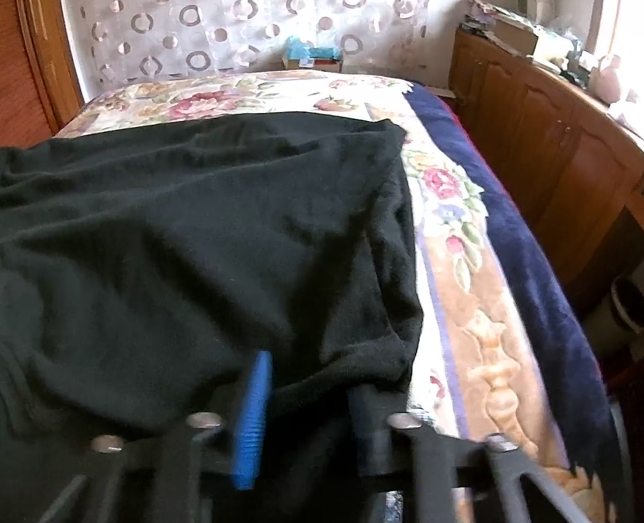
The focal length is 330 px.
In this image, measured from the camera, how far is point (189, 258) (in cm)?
17.0

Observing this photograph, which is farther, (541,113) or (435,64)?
(435,64)

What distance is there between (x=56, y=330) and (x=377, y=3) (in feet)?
6.725

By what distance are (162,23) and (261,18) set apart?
59.6cm

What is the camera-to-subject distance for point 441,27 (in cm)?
152.5

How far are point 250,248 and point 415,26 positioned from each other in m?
2.037

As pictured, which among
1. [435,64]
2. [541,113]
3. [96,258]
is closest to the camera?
[96,258]

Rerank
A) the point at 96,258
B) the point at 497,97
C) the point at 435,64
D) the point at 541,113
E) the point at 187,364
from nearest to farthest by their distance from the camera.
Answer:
1. the point at 187,364
2. the point at 96,258
3. the point at 541,113
4. the point at 497,97
5. the point at 435,64

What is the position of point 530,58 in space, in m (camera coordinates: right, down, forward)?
(0.950, -0.925, 1.046)

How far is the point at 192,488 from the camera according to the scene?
5.0 centimetres

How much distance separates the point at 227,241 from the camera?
0.184 metres

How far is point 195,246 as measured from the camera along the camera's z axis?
0.175 meters

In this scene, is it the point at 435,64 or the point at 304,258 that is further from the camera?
the point at 435,64

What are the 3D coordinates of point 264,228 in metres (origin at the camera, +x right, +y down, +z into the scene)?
(-0.035, -0.020, 0.198)

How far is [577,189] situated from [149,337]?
134.5cm

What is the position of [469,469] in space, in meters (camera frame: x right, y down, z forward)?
(0.037, 0.050, 0.063)

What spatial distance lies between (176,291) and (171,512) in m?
0.135

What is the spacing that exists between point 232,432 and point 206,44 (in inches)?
82.76

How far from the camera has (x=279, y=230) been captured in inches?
7.82

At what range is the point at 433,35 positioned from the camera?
157.1cm

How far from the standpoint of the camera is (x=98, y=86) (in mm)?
1596

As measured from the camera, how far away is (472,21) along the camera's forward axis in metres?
1.383

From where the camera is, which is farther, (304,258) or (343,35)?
(343,35)
